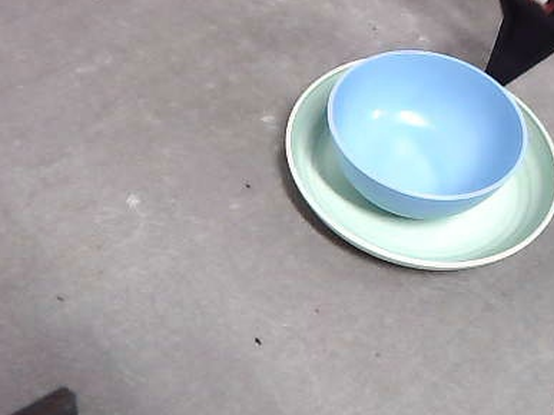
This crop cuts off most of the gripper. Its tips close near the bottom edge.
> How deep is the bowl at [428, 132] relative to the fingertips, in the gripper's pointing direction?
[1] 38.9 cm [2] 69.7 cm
[1] 38.9 cm
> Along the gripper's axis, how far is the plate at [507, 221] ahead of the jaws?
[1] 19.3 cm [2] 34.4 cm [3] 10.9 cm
[2] 34.4 cm
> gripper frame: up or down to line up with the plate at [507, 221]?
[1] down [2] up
[1] down
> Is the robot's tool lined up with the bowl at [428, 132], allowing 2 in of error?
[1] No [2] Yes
[1] No
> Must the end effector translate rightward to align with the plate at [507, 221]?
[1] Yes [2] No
[1] Yes
